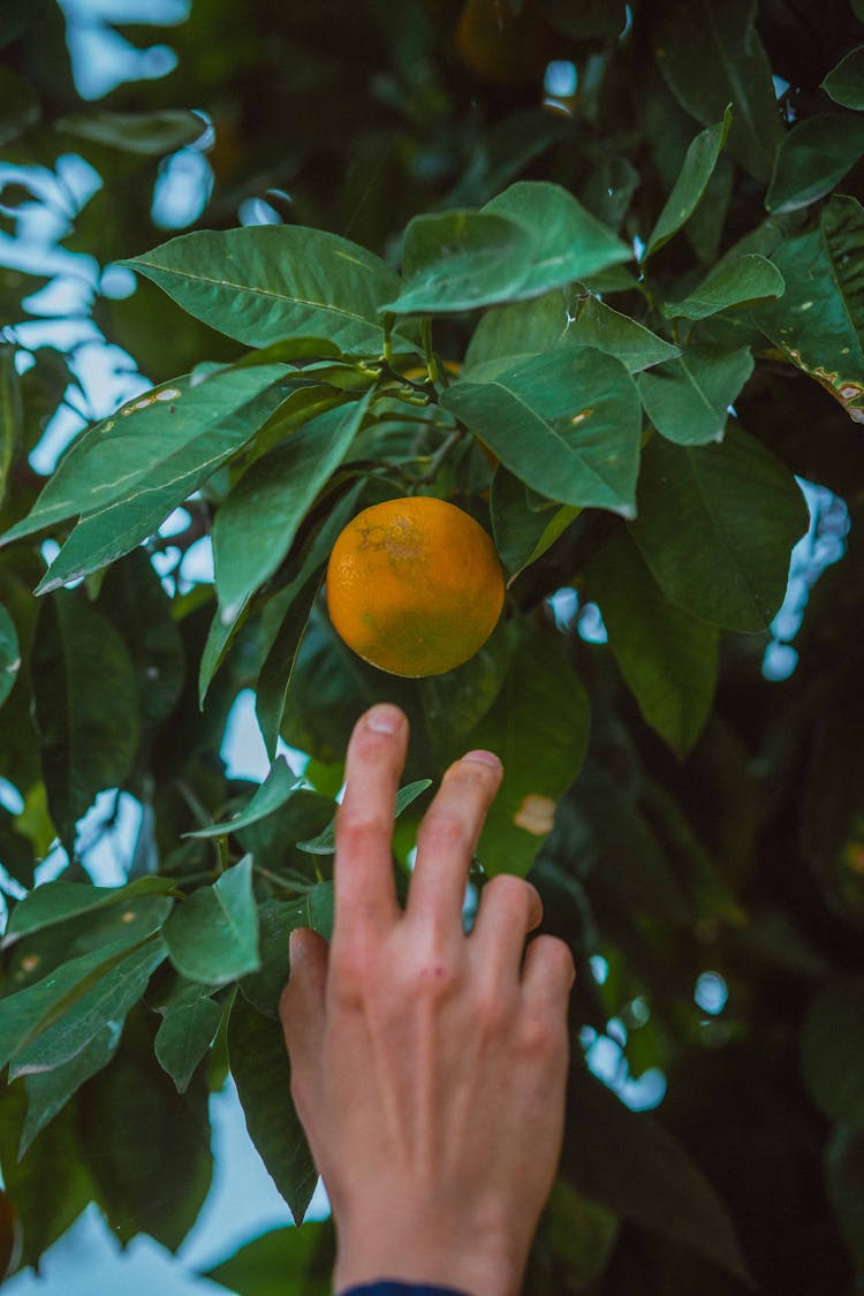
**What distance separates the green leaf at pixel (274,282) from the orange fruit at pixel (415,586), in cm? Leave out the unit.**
12.3

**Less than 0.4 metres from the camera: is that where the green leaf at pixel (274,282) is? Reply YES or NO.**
NO

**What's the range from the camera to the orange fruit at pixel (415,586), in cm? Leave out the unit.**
65.7

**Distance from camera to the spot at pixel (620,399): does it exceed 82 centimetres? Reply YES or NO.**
NO

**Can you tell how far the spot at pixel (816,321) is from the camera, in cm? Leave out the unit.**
67.8

